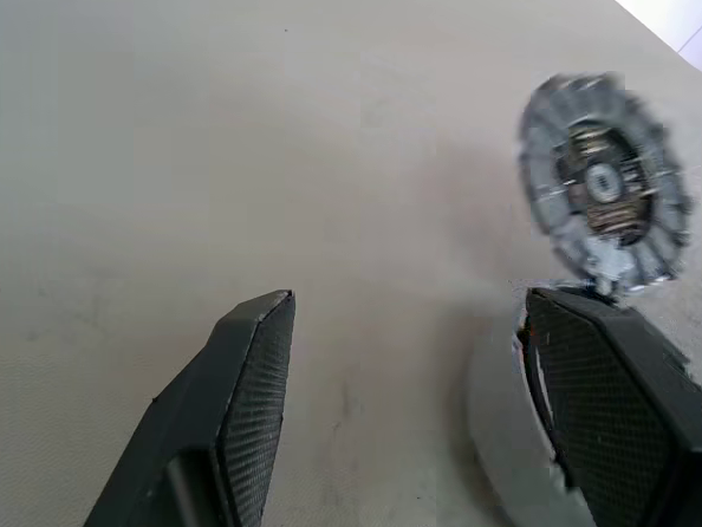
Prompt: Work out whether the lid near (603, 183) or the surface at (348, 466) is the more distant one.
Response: Between the lid near (603, 183) and the surface at (348, 466), the greater distance from the camera belongs to the lid near (603, 183).

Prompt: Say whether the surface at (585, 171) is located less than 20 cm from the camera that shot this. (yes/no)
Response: Yes

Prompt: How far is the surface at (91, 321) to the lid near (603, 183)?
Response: Measured in 3D, the distance from the surface at (91, 321) to the lid near (603, 183) is 17.7 cm.

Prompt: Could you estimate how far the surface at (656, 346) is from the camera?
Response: The estimated depth of the surface at (656, 346) from the camera is 6.8 cm.

